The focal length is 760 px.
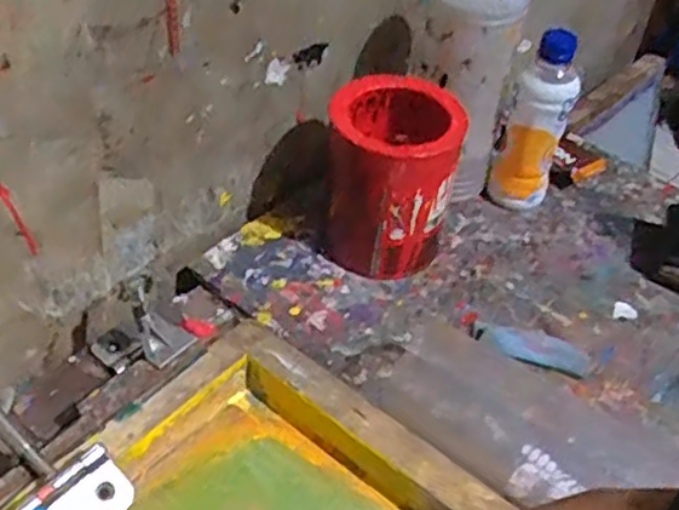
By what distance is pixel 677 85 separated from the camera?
181.6cm

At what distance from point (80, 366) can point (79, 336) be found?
0.054m

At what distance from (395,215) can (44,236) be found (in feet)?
0.876

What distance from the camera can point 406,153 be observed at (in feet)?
1.879

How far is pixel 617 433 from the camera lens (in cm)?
57.0

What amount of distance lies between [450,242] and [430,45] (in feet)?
0.583

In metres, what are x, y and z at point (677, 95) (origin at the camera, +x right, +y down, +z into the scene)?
(0.815, -0.385, 1.836)

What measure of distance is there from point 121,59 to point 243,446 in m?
0.280

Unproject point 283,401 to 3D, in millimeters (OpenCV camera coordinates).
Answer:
(-41, 107, 553)

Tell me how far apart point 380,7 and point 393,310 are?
0.277 m

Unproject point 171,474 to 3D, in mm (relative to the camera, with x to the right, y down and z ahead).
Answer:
(-116, 151, 522)

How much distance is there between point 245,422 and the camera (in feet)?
1.823

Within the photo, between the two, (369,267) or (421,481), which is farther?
(369,267)

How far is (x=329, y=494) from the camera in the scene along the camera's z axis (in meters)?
0.516

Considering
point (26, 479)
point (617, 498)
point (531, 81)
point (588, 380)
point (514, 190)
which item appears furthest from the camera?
point (514, 190)

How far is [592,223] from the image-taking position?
0.743 meters

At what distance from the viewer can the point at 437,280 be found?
26.49 inches

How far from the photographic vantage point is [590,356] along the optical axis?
61.7 centimetres

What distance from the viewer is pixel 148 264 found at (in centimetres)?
64.5

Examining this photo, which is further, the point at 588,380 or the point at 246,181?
the point at 246,181

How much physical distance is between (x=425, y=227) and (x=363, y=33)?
0.197m

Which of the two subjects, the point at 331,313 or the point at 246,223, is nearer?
the point at 331,313

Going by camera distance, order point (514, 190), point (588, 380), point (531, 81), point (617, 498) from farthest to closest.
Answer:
1. point (514, 190)
2. point (531, 81)
3. point (588, 380)
4. point (617, 498)
